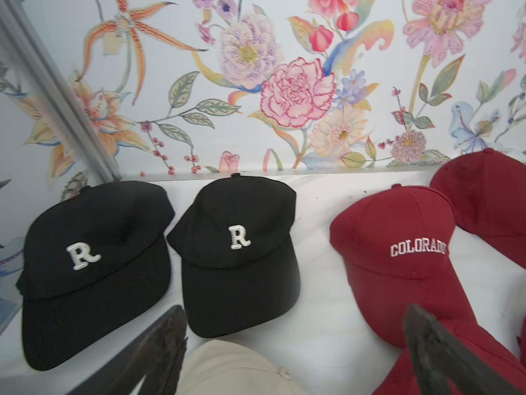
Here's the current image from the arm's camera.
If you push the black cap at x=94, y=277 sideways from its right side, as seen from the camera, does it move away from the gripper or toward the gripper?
Away from the gripper.

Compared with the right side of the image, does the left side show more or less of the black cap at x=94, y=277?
More.

